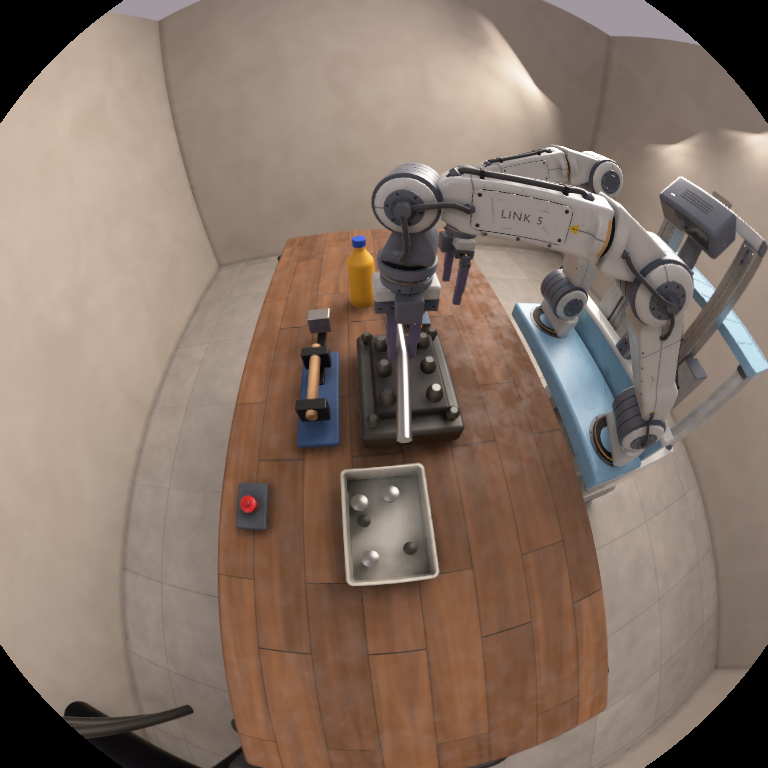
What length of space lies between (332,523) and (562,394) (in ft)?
1.811

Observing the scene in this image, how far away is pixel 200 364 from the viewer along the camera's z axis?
1691mm

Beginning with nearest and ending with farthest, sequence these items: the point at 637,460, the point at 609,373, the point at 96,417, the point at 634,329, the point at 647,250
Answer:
the point at 647,250 → the point at 634,329 → the point at 637,460 → the point at 609,373 → the point at 96,417

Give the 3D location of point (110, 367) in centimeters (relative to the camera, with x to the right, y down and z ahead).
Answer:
(-162.0, -9.8, 108.9)

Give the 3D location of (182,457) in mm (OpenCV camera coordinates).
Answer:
(-1171, 427, 1293)

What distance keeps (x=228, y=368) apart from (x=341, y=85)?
233.7 centimetres

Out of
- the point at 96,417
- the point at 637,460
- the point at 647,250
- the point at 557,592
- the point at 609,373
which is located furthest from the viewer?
the point at 96,417

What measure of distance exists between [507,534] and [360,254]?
64.6 centimetres

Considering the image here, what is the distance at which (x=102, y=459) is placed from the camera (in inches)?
37.42

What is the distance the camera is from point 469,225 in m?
0.223

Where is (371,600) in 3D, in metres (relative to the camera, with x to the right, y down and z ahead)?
(-0.019, 0.335, 0.342)

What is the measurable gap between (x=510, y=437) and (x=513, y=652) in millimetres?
408

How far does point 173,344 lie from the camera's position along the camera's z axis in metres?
1.767

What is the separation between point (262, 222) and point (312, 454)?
2.587 metres

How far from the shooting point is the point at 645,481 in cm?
113.8

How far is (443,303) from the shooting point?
728 mm

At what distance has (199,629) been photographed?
759mm

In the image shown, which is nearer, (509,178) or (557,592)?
(509,178)

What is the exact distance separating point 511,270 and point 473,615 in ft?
8.881

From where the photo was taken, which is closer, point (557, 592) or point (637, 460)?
point (557, 592)

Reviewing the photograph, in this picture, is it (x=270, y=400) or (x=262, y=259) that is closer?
(x=270, y=400)

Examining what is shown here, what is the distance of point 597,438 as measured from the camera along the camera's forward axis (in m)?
0.476

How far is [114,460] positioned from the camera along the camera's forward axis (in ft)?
3.434
